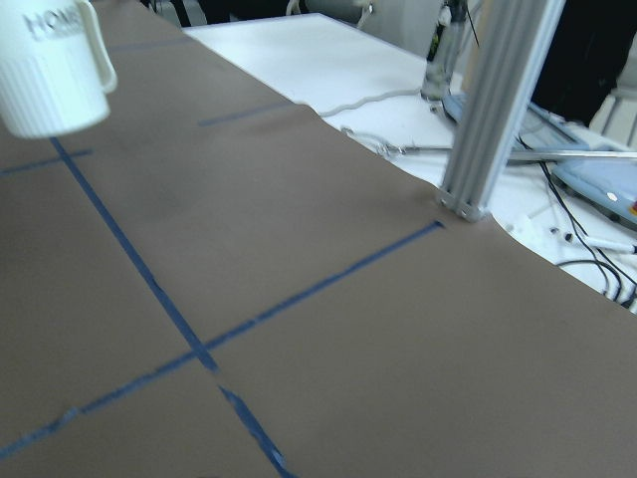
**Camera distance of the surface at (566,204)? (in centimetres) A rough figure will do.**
84 cm

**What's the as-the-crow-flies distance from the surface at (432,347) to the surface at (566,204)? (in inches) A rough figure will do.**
22 in

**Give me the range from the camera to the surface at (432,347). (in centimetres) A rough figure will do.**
44 cm

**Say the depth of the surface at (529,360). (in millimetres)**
440 mm

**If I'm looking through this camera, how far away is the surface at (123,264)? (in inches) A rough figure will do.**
20 in

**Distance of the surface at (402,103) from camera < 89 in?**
yep

